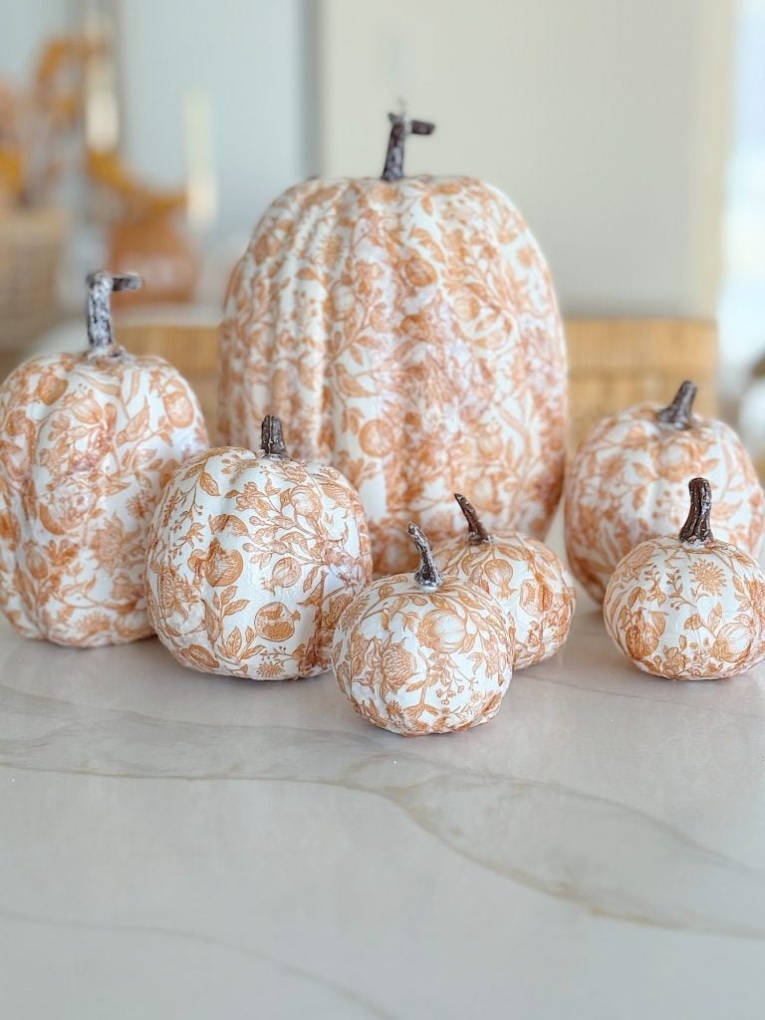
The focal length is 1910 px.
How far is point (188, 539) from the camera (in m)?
1.057
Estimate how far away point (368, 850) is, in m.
0.922
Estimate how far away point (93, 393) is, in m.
1.107
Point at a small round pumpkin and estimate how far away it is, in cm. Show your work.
Position in the image: (254, 560)
Edge pixels: (227, 674), (281, 423)
Apparent span = √((281 − 227)² + (674 − 423)²) = 257 px
Physical span ≈ 14.2 cm
Distance from the camera = focal length × physical span ÷ apparent span = 1910 × 14.2 ÷ 257 = 105.5 cm
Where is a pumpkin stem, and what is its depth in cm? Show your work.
Position in the image: (103, 305)
Edge pixels: (92, 350), (112, 274)
Apparent span = √((112 − 92)² + (350 − 274)²) = 79 px
Physical span ≈ 4.6 cm
Distance from the camera = focal length × physical span ÷ apparent span = 1910 × 4.6 ÷ 79 = 111.2 cm
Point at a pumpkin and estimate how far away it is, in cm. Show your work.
Position in the image: (402, 348)
Edge pixels: (299, 185), (535, 535)
Apparent span = √((535 − 299)² + (535 − 185)²) = 422 px
Physical span ≈ 25.9 cm
Distance from the camera = focal length × physical span ÷ apparent span = 1910 × 25.9 ÷ 422 = 117.2 cm
